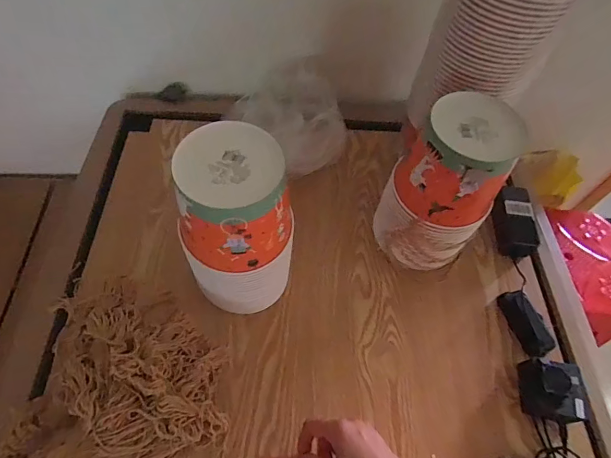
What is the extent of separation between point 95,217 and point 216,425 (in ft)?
1.41

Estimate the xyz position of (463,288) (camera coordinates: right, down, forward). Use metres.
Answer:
(0.279, 0.106, 0.720)

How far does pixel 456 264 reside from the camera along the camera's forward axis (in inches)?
29.18

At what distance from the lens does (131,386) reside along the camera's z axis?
51.9 cm

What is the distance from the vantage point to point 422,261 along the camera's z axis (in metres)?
0.69

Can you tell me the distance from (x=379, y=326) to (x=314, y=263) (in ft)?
0.51

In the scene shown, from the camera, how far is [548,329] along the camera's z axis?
0.68 m

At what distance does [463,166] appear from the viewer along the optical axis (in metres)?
0.52

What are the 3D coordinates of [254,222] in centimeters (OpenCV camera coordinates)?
(-5.9, -0.8, 46.5)

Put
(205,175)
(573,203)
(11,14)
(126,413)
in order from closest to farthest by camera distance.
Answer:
1. (205,175)
2. (126,413)
3. (11,14)
4. (573,203)

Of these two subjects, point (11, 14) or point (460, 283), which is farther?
point (11, 14)

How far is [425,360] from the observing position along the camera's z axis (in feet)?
2.12

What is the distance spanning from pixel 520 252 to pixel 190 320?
59.6cm

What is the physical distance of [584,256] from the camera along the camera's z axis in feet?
3.22

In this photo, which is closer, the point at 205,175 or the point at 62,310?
the point at 205,175

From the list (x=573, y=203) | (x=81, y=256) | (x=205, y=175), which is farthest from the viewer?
(x=573, y=203)

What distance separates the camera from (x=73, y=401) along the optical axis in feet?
1.67

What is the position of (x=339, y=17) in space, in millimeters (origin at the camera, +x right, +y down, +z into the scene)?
(71, -445, 850)

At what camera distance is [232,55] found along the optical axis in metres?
0.94

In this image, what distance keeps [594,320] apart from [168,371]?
3.057 feet

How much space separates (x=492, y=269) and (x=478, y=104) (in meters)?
0.33

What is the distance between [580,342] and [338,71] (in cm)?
69.6

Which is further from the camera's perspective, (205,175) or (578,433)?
(578,433)
